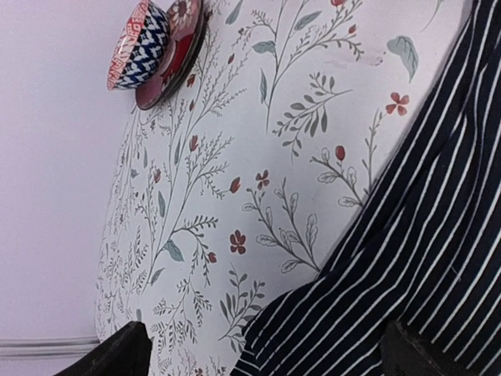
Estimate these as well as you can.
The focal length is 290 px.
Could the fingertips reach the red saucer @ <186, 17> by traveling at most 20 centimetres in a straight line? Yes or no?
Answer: No.
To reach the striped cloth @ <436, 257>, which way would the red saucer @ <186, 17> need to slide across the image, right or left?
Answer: Right.
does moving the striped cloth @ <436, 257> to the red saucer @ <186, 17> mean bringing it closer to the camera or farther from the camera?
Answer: Farther.
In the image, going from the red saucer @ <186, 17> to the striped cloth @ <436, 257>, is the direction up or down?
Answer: Down.
